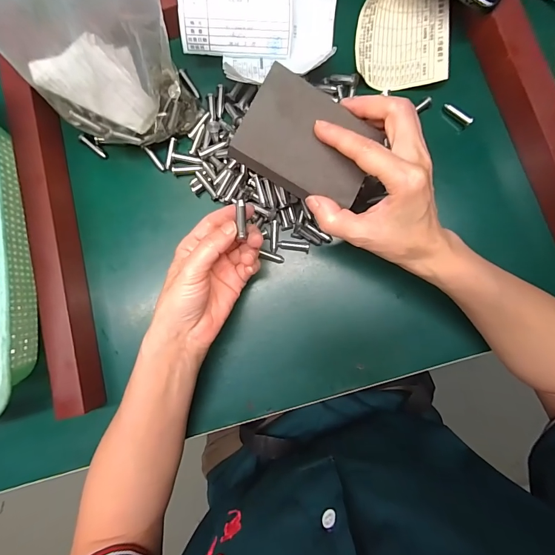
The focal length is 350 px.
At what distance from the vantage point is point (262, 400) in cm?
33.3

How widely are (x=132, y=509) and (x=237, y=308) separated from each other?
18.7 cm

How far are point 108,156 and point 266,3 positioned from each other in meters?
0.21

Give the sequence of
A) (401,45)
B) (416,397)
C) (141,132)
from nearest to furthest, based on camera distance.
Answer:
1. (141,132)
2. (401,45)
3. (416,397)

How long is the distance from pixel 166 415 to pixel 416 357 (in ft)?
0.77

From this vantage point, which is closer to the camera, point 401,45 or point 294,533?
point 294,533

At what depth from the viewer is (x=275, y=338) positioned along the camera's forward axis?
1.107 ft

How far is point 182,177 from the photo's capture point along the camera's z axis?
0.35 m

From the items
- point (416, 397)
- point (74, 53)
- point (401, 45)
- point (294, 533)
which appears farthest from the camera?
point (416, 397)

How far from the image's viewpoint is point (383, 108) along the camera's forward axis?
0.784 ft

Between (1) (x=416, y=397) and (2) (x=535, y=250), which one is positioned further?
(1) (x=416, y=397)

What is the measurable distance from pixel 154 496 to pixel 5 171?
31.3cm

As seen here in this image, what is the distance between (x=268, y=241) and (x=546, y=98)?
273mm

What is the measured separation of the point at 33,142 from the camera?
320 millimetres

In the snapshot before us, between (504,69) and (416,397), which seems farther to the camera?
(416,397)

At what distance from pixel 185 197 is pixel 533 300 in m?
0.32

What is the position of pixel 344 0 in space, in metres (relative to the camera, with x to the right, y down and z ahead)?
(0.064, -0.266, 0.335)

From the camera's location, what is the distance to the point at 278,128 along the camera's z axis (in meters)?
0.25

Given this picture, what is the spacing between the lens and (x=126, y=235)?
34.6 cm

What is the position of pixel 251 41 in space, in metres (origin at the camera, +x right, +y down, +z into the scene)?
(-0.025, -0.219, 0.324)

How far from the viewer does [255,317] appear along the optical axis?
339 millimetres

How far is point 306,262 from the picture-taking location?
0.34 m

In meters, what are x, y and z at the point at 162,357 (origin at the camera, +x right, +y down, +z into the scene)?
(-0.091, 0.064, 0.278)
